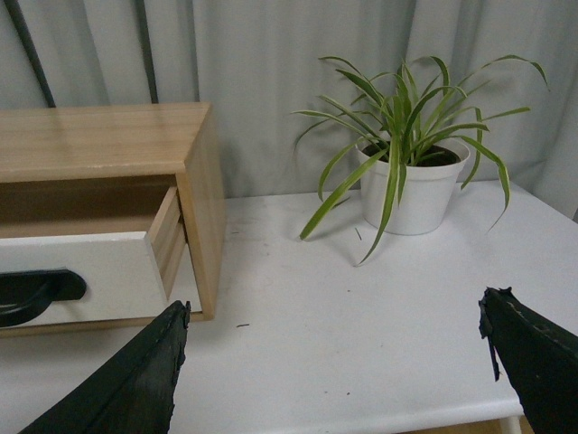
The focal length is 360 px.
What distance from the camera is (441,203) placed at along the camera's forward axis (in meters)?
0.588

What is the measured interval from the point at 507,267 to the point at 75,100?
74.1 cm

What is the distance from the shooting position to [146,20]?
55.4 centimetres

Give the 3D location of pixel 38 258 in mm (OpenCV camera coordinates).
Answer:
(-179, 26, 254)

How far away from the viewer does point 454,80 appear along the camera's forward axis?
639mm

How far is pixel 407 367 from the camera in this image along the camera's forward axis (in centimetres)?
39.1

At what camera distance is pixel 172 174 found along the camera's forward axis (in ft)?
1.164

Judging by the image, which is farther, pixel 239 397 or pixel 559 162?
pixel 559 162

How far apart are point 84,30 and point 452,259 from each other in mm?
670

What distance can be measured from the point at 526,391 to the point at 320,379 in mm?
324

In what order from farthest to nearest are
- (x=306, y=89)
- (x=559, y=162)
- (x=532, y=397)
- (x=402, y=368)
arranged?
(x=559, y=162), (x=306, y=89), (x=402, y=368), (x=532, y=397)

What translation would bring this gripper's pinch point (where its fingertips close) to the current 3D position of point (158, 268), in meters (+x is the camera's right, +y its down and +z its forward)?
(-0.109, 0.013, 0.177)

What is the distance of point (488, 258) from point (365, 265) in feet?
0.636

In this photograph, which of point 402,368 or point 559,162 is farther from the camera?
point 559,162

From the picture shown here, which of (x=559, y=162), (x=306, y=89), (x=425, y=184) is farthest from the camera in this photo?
(x=559, y=162)

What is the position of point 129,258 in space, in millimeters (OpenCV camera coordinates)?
(-116, 27, 260)

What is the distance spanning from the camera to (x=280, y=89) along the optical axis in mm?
626

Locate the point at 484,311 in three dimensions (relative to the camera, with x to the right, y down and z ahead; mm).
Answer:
(55, 25, 100)

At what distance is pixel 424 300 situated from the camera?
0.478 meters

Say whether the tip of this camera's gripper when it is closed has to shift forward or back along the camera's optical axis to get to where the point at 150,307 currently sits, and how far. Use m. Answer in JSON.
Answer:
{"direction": "forward", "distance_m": 0.188}

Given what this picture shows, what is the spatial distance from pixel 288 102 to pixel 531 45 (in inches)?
16.75

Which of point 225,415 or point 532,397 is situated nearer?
point 532,397

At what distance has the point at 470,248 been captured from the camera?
22.75 inches

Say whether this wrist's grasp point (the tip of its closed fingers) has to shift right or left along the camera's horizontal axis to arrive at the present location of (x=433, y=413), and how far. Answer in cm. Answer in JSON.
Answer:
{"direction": "right", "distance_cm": 13.3}

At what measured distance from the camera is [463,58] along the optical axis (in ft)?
2.039

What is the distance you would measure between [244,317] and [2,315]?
265 mm

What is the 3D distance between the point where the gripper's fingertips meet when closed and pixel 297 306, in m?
0.384
